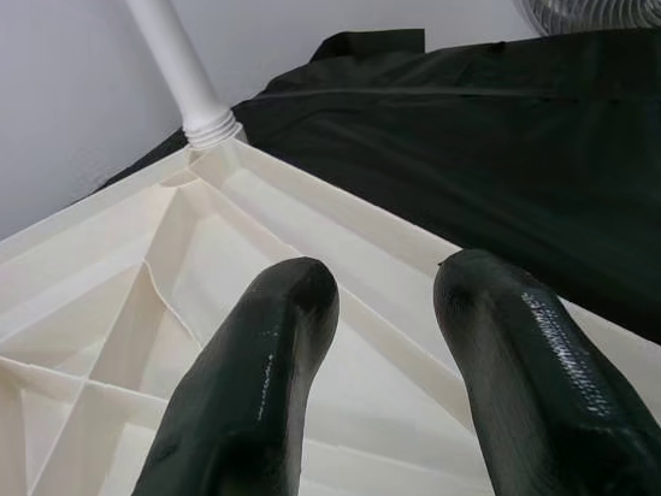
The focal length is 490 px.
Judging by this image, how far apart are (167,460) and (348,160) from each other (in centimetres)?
36.6

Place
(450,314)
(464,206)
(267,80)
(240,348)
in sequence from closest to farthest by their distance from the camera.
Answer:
(240,348), (450,314), (464,206), (267,80)

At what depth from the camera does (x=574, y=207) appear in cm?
28.7

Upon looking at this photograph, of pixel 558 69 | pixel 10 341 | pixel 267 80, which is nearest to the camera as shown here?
pixel 10 341

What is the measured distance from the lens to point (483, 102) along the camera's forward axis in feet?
1.464

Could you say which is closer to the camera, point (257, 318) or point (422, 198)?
point (257, 318)

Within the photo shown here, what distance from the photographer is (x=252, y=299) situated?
0.251ft

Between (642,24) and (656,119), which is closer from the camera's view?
(656,119)

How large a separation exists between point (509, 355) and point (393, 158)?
34.1cm

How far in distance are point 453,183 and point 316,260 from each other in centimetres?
26.4

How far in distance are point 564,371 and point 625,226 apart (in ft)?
0.797

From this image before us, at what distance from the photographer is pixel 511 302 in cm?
7.2

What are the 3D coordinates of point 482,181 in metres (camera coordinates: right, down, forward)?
(0.106, -0.047, 0.335)

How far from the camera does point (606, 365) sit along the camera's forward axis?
0.198 ft

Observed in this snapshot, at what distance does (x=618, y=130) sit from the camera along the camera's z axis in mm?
348

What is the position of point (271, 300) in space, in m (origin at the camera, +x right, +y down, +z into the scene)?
(-0.009, 0.008, 0.077)

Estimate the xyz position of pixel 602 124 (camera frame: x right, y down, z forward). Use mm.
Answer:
(207, -94, 359)

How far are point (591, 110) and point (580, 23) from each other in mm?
214

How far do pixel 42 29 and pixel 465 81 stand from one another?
453 mm

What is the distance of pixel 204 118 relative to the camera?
42.7 cm

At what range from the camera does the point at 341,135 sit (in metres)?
0.466

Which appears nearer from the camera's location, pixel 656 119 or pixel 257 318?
pixel 257 318

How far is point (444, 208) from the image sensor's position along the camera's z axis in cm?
31.4
